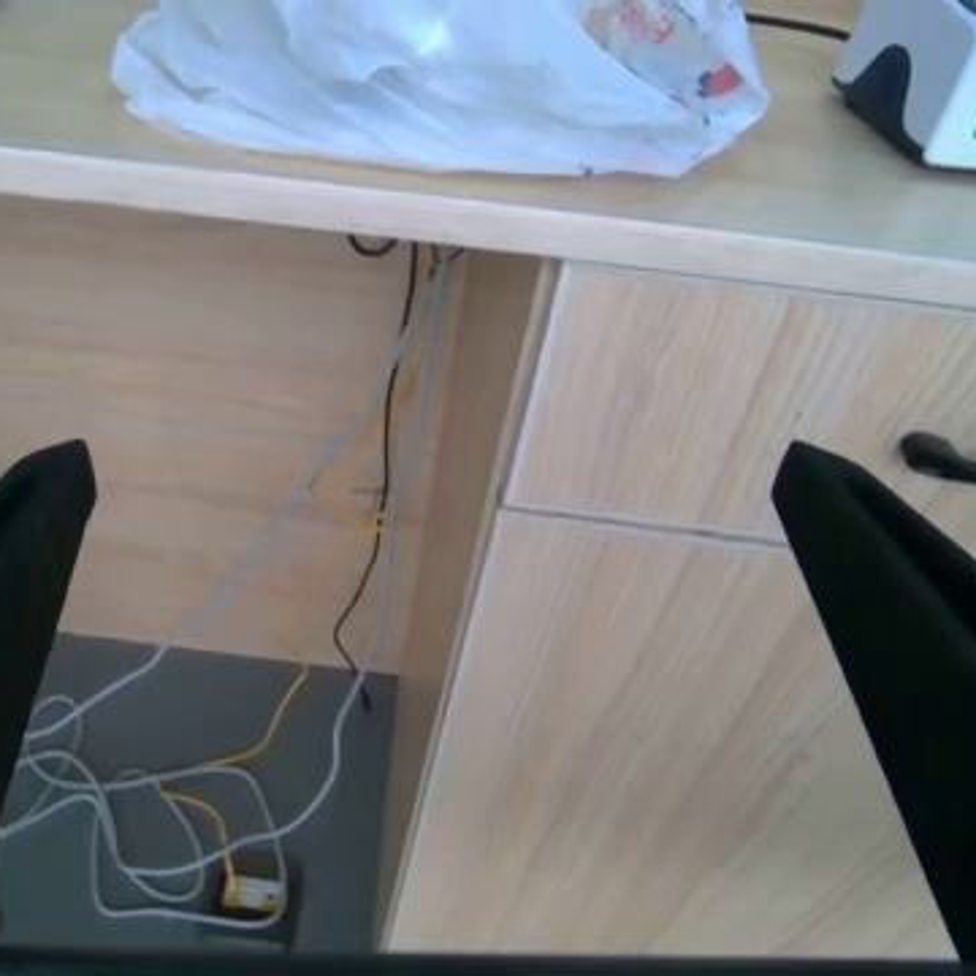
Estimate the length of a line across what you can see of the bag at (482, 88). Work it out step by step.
Real span: about 25.8 cm
Endpoints: (120, 88), (763, 88)
Span in the image = 763 - 120 = 643 px
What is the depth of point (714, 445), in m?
0.369
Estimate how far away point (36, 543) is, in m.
0.114
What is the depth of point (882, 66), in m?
0.409
